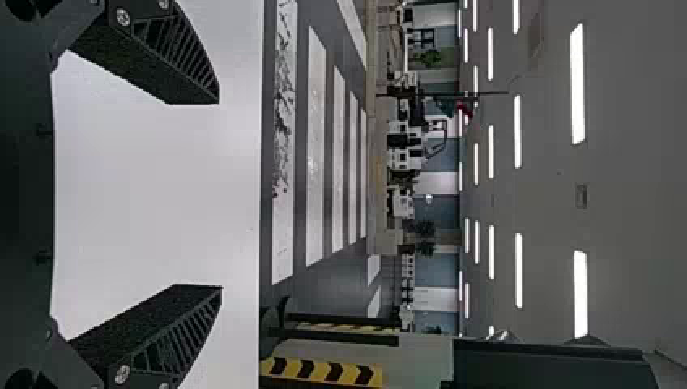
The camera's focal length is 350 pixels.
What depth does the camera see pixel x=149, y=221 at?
approximately 37.9 centimetres
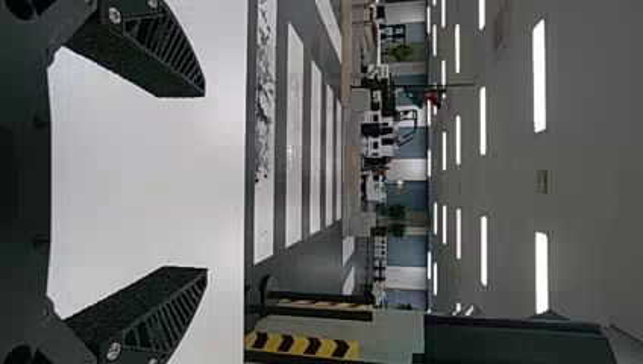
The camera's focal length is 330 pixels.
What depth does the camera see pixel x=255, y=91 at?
approximately 249.6 centimetres
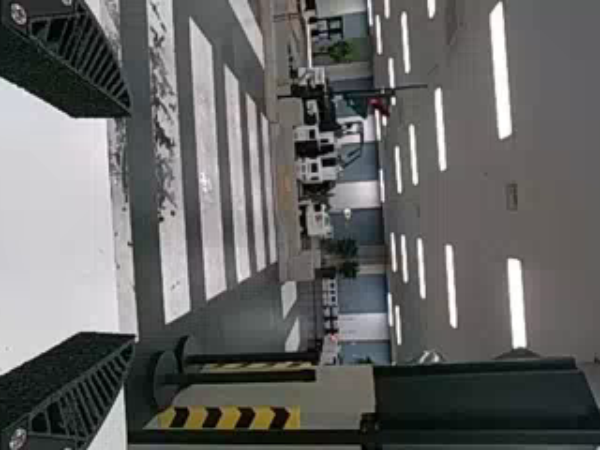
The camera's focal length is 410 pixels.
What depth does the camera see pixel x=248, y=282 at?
approximately 449.3 centimetres
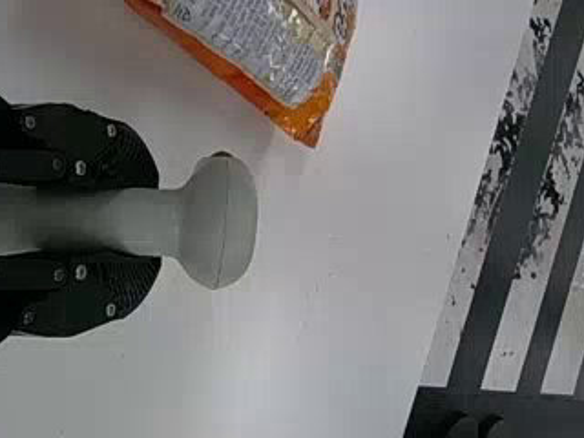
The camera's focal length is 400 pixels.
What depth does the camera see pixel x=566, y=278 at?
approximately 250.4 centimetres
